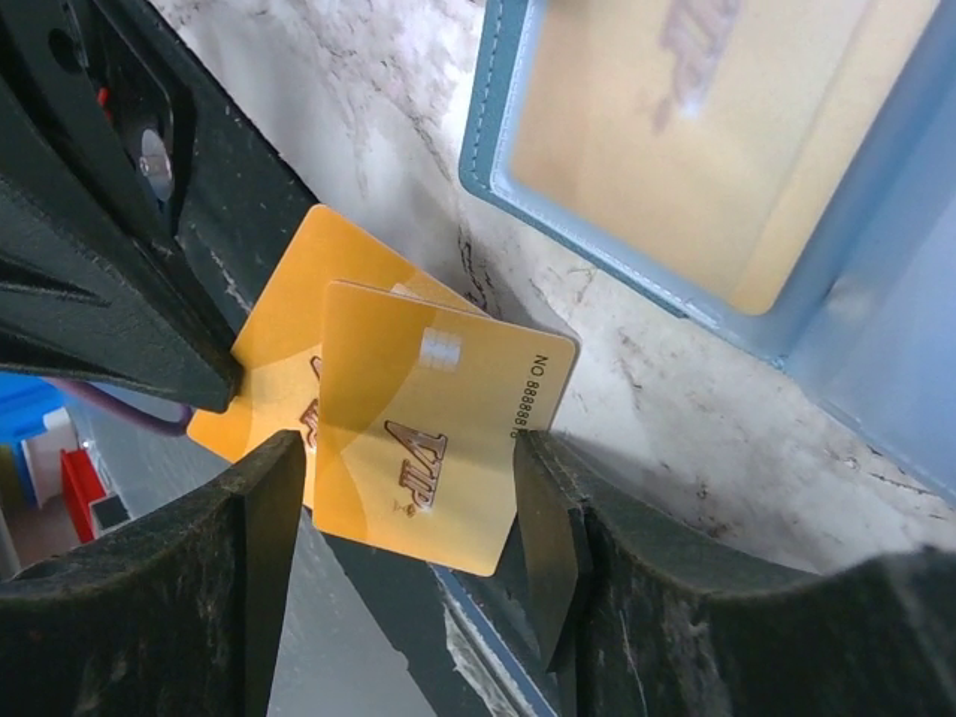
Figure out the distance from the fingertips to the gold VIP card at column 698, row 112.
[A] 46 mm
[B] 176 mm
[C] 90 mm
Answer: C
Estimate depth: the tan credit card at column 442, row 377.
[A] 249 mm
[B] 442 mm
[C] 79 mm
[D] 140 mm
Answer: D
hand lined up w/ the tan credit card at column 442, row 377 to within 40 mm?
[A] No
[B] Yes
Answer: B
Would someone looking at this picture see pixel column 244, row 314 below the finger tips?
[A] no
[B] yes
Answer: A
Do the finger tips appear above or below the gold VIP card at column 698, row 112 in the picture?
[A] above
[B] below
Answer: B
